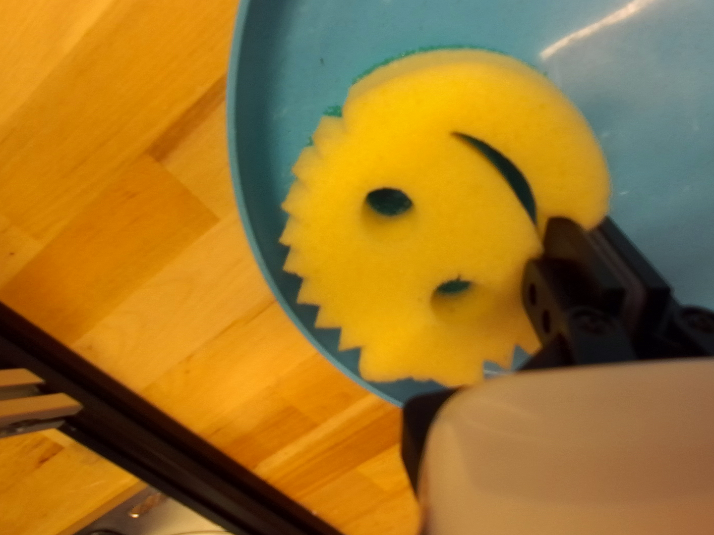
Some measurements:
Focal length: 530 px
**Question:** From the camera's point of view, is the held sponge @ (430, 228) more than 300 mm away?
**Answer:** nope

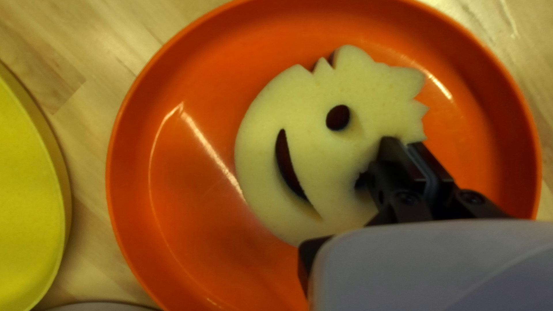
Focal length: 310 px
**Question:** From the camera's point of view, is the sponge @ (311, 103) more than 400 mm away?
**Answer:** nope

